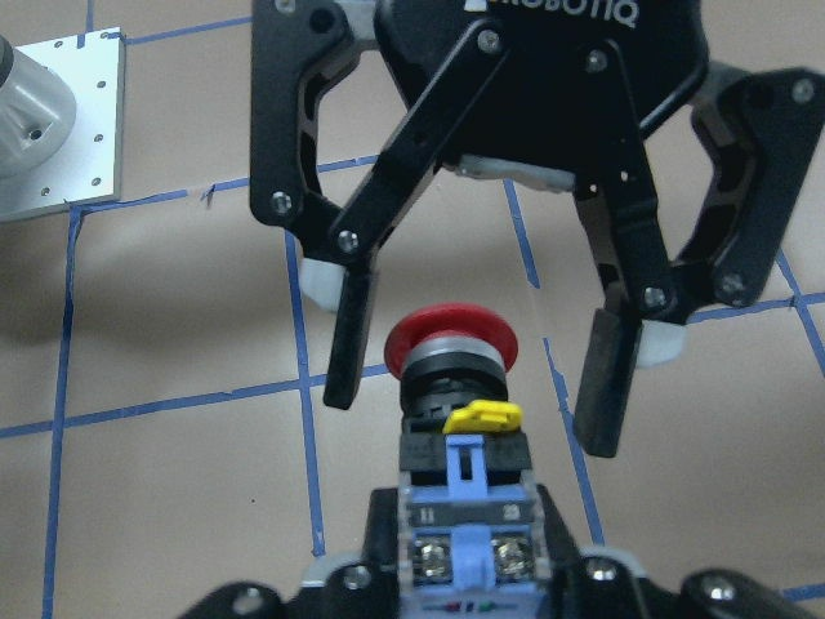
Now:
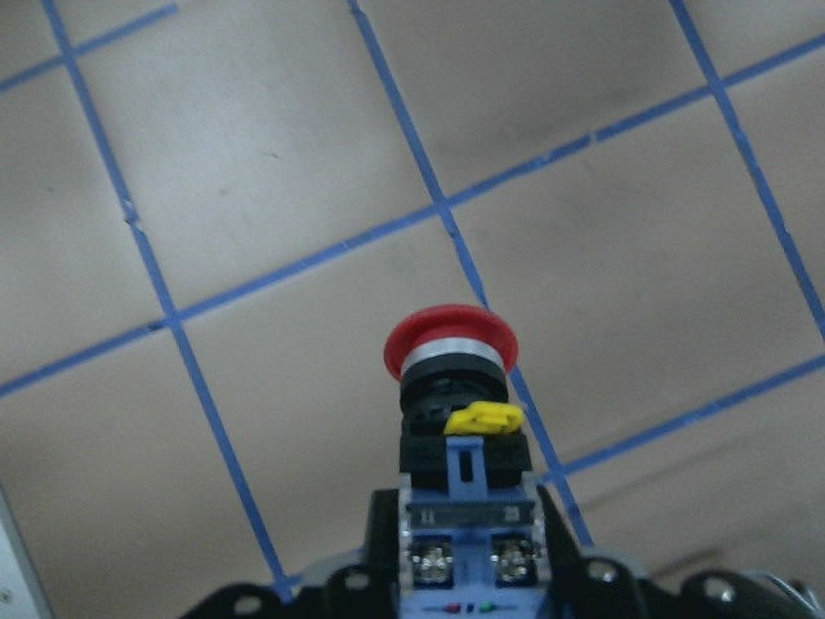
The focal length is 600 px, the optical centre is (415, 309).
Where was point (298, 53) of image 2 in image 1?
hidden
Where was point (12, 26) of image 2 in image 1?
[266, 346]
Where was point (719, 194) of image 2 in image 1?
out of view
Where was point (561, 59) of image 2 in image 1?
[757, 510]
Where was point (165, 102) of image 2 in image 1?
[378, 449]
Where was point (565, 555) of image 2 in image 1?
on the gripper
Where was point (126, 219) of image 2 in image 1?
[313, 551]
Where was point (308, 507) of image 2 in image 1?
out of view
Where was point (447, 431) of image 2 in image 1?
moved
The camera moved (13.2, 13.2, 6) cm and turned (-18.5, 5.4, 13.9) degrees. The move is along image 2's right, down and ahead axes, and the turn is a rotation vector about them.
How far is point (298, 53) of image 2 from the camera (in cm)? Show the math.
In image 1: hidden, so can't triangulate
Depth by eye ≈ 49.3 cm
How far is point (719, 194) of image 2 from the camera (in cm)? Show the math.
In image 1: out of view, so can't triangulate
Depth by eye ≈ 47.4 cm
